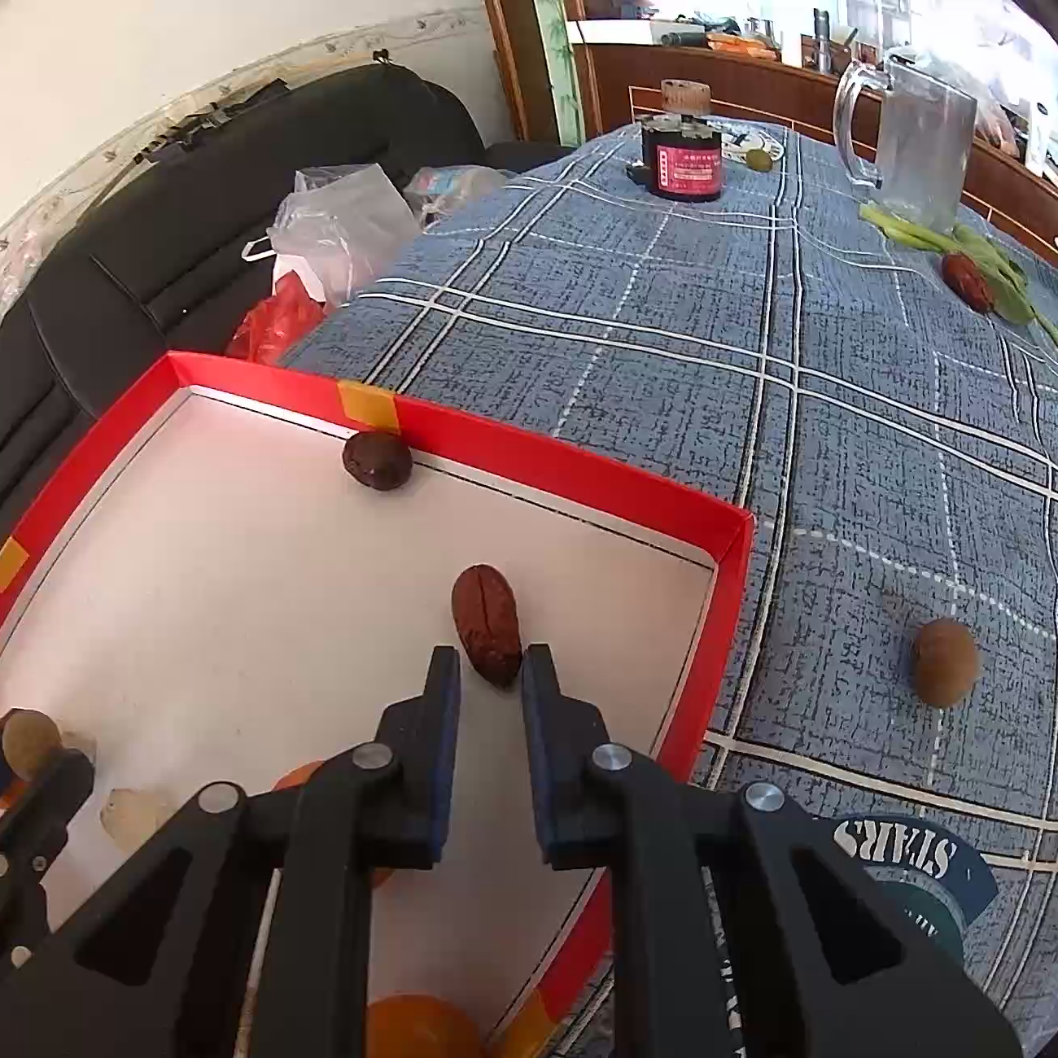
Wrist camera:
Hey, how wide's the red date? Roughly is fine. About 16 millimetres, judging by the image.
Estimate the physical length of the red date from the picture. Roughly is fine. About 33 millimetres.
